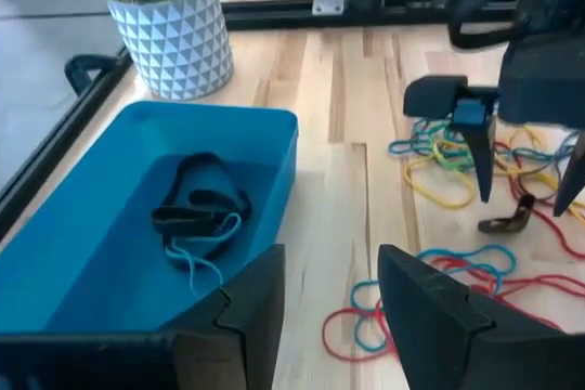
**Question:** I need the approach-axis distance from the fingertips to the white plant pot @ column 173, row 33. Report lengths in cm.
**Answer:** ~35 cm

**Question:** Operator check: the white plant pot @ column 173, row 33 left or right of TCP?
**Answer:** left

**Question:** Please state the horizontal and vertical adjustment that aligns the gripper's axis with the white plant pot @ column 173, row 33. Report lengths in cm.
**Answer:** left: 16 cm / up: 10 cm

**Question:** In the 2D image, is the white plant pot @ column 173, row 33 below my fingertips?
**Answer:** no

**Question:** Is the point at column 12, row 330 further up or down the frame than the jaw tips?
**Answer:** down

